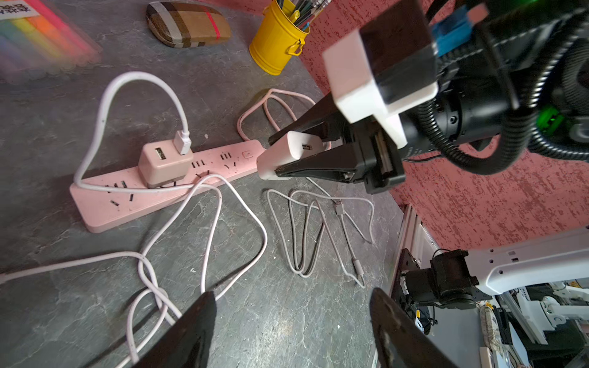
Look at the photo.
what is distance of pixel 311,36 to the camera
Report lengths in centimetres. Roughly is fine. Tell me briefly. Looking through the camera, pixel 311,36 is about 69 centimetres away.
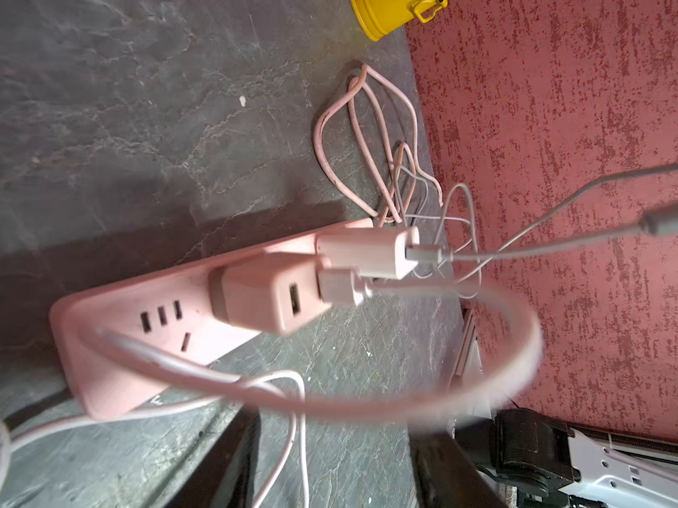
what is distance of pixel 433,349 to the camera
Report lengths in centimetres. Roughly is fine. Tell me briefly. Looking through the camera, pixel 433,349 is about 47 centimetres away.
